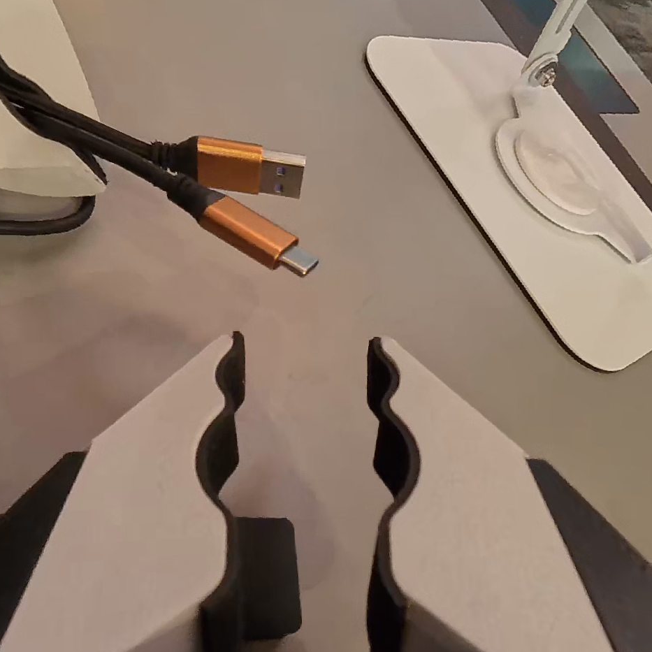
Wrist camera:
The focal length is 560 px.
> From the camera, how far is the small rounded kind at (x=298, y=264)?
About 13.2 centimetres.
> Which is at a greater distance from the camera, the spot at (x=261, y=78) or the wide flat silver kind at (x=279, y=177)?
That's the spot at (x=261, y=78).
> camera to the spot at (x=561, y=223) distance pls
It's about 32.2 centimetres away.
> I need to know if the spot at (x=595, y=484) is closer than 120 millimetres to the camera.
no
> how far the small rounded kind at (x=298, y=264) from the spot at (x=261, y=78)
That's roughly 18.0 centimetres.
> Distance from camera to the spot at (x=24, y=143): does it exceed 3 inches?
yes
